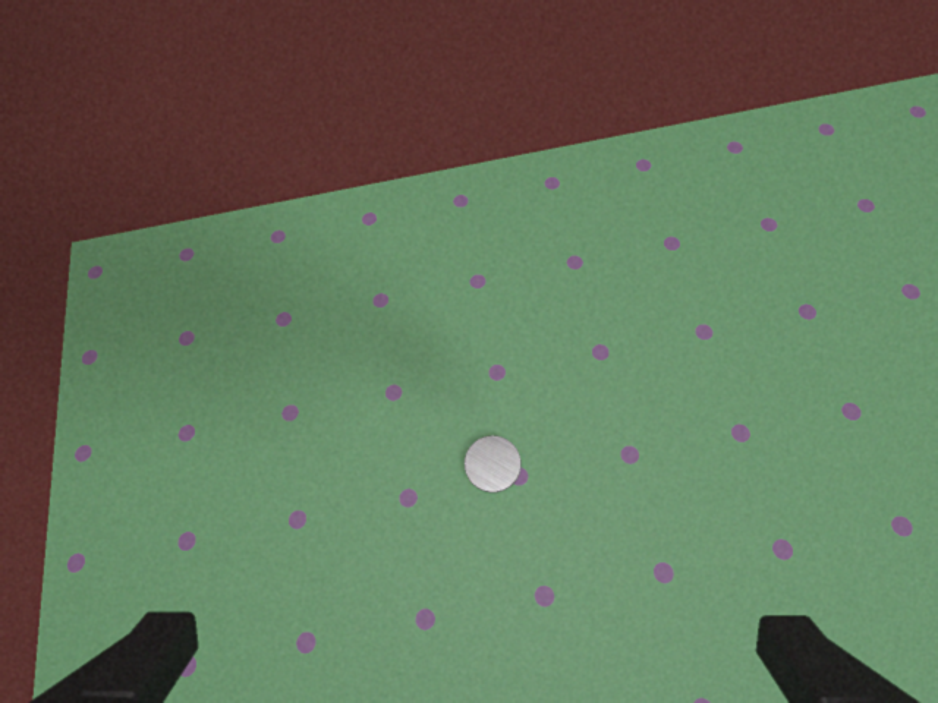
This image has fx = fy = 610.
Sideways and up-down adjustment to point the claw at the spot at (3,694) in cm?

14.6 centimeters left / 7.1 centimeters down

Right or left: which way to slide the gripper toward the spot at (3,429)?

left

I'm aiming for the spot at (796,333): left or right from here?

right

